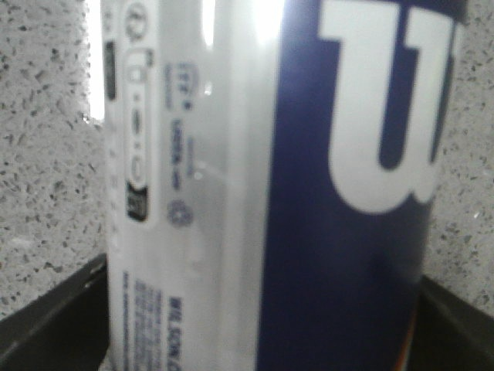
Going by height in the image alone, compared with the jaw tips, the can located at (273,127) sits higher.
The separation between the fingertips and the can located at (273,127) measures 0.071 m.
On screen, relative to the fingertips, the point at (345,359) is lower.
